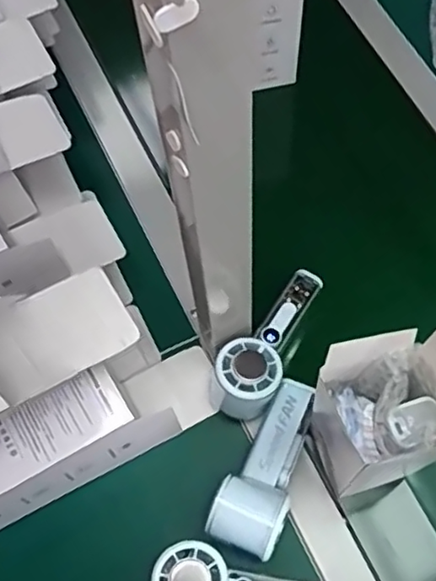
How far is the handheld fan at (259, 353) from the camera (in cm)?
57.1
